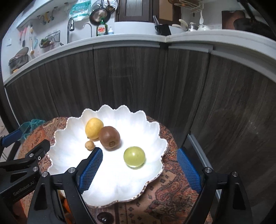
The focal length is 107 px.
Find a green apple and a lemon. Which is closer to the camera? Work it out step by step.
Green apple: at (134, 156), depth ≈ 21.2 cm
Lemon: at (94, 127), depth ≈ 26.8 cm
Depths: 21.2 < 26.8
Closer: green apple
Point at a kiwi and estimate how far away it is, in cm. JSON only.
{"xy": [109, 137], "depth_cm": 24.5}
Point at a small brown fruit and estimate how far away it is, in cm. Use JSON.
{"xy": [89, 145], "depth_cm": 25.0}
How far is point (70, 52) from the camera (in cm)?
45.4
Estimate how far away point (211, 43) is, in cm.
20.0
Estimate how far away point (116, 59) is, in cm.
54.5
